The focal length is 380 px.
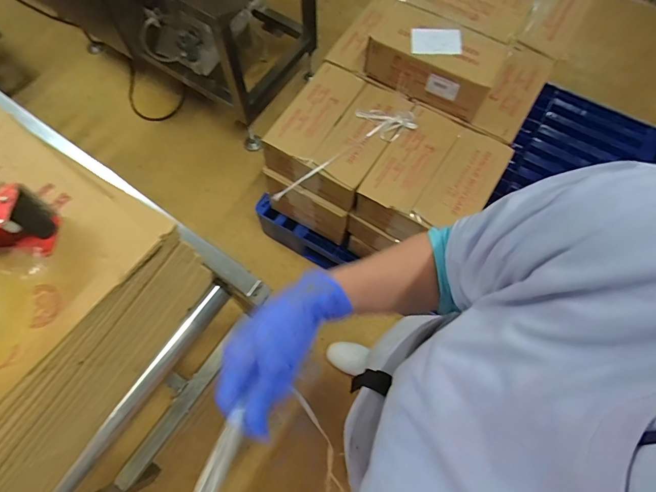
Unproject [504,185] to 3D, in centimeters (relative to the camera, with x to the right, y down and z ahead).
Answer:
(57.4, -19.8, 125.7)

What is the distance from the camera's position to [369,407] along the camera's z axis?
0.408 meters

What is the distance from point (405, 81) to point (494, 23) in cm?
21.6

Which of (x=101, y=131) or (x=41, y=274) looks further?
(x=101, y=131)

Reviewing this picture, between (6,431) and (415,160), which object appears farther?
(415,160)

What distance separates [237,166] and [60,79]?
0.844 m

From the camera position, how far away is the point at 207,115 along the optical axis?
1583 millimetres

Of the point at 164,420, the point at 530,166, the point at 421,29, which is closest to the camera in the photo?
the point at 421,29

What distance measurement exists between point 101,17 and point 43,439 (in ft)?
4.524

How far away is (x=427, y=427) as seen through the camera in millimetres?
256

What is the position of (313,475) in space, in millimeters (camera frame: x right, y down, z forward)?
(-43, 660, 1104)

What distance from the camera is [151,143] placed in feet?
4.802

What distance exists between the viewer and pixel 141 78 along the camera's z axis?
5.047ft

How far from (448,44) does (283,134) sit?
16.29 inches

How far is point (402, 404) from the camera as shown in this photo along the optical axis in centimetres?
28.2

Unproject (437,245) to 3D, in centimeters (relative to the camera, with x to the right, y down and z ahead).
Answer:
(10.5, -0.1, 37.2)

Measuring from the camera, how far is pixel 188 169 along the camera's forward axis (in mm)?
1474

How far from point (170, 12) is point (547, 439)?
126.4 centimetres

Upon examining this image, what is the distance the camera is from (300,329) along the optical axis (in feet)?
1.037

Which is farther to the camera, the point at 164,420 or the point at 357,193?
the point at 164,420

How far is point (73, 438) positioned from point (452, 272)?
0.453 metres

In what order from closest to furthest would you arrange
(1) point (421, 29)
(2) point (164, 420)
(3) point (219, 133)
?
1. (1) point (421, 29)
2. (2) point (164, 420)
3. (3) point (219, 133)

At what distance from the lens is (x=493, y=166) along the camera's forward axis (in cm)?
89.5
